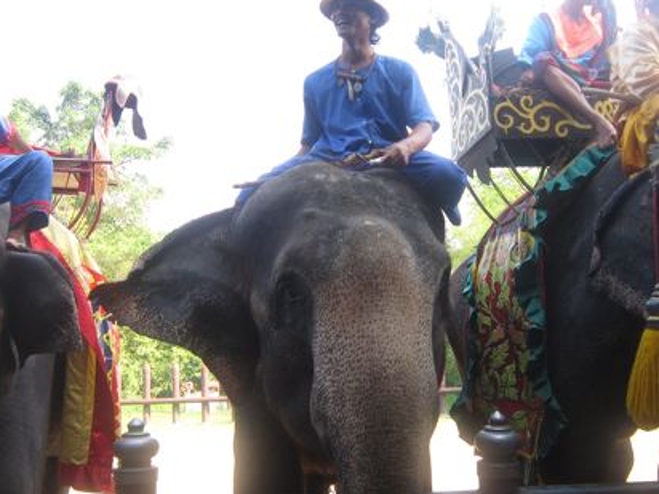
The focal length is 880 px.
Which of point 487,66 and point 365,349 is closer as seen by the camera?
point 365,349

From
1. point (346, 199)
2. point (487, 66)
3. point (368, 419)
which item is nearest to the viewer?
point (368, 419)

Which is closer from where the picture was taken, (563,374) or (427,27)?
(563,374)

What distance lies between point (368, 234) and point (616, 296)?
883mm

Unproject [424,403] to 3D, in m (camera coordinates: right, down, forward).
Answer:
(0.25, 0.41, 2.32)

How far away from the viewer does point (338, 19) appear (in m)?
3.49

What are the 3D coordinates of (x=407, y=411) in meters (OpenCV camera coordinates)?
(0.20, 0.42, 2.25)

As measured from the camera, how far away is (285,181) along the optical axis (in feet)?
10.0

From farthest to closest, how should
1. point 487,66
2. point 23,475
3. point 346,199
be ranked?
point 487,66
point 23,475
point 346,199

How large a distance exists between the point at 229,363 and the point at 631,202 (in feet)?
4.80

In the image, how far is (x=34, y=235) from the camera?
4.41 meters

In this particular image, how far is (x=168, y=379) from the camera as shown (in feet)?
102

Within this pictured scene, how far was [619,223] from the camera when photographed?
293 centimetres

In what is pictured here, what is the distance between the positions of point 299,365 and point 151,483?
55cm

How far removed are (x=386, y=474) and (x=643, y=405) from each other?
91cm

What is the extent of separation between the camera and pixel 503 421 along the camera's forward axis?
97.8 inches

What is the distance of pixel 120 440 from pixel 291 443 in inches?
29.3

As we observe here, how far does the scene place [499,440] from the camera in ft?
7.86

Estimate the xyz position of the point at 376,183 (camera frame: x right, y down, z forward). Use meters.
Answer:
(0.16, -0.22, 2.99)

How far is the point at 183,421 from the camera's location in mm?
25545

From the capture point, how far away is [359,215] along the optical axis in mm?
2725

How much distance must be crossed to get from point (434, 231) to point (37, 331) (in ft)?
5.10

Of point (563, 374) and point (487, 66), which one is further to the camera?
point (487, 66)
